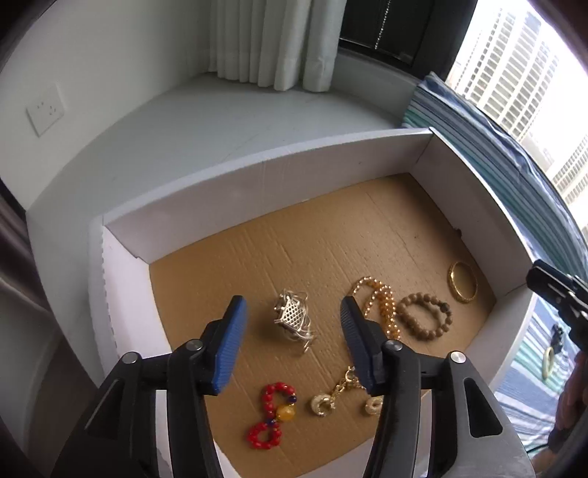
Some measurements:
Prompt: distance camera the spot at 433,259
Response: 280 millimetres

Prompt: in the picture how much farther away the spot at 268,268 is than the spot at 234,394
Response: 69 millimetres

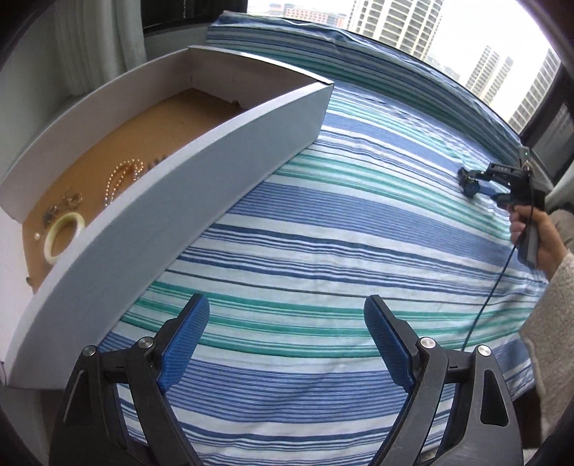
Prompt: distance camera the spot at 327,412
Response: 150 millimetres

Prompt: in the picture how much farther away the spot at 430,244 is than the spot at 153,215
Response: 116 millimetres

